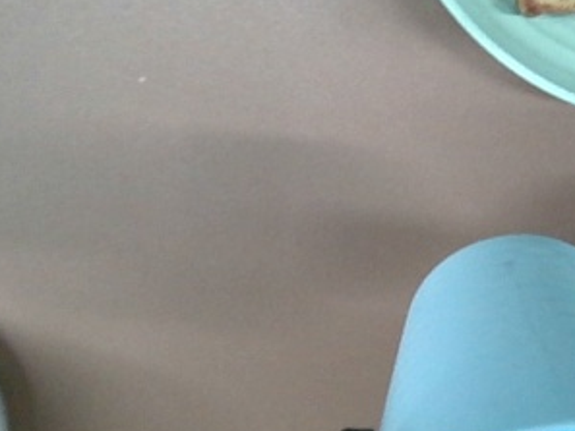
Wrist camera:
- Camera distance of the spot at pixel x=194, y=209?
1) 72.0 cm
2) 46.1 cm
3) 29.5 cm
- 3
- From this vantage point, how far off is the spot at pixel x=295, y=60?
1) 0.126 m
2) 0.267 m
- 2
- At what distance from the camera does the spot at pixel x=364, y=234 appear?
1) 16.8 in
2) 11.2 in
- 2
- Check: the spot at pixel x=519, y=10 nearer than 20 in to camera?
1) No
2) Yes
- 2
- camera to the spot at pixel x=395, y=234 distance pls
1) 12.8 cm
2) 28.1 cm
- 2
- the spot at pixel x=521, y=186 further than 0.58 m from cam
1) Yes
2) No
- 2
